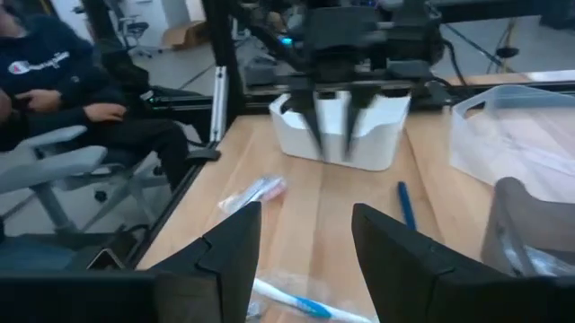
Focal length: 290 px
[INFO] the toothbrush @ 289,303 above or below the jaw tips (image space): below
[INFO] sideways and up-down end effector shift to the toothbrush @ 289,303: left: 6 mm, then down: 158 mm
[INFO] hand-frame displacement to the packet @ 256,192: left: 49 mm, then down: 119 mm, then forward: 259 mm
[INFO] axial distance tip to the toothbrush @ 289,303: 108 mm
